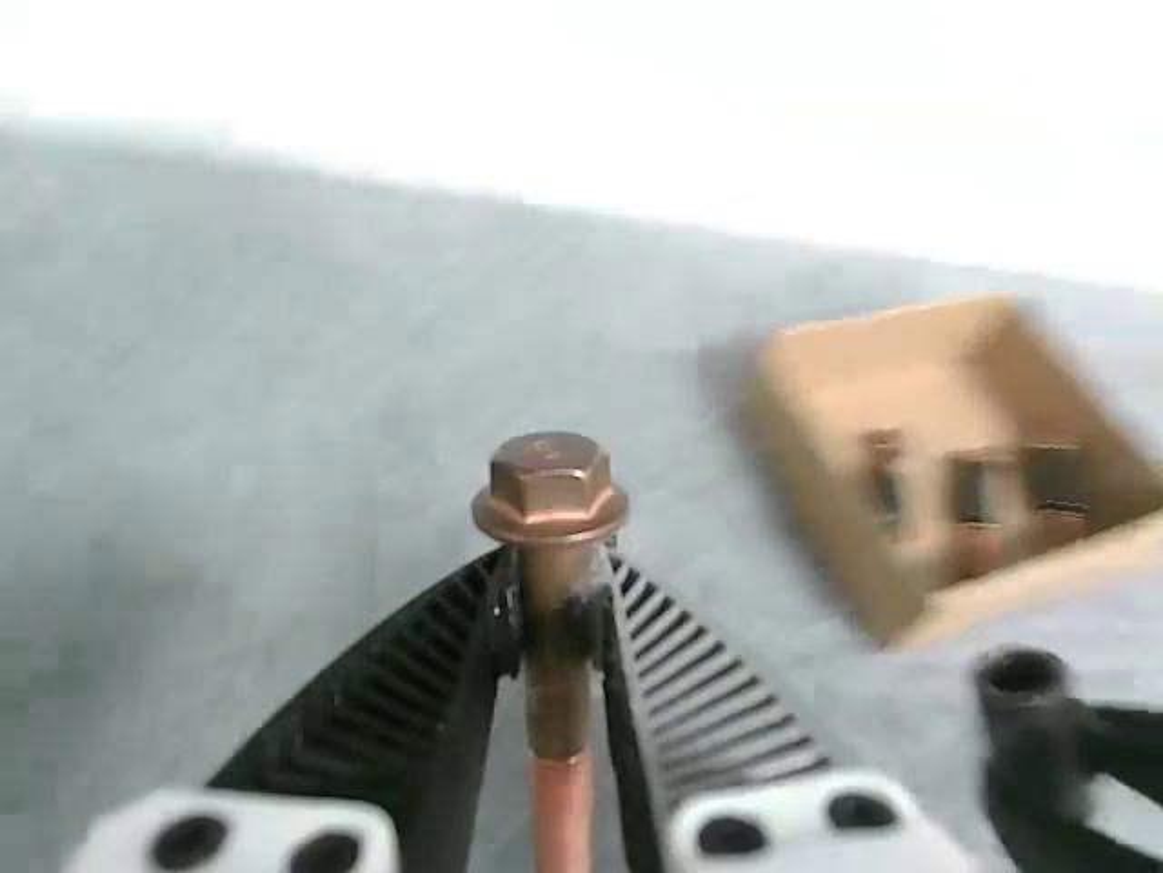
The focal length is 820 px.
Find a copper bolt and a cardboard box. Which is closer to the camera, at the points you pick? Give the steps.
Copper bolt: at (551, 504), depth ≈ 11.3 cm
Cardboard box: at (964, 373), depth ≈ 45.5 cm
Compare the depths: 11.3 < 45.5
Answer: copper bolt
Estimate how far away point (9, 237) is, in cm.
43.9
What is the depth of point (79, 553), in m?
0.339
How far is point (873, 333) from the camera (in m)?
0.415
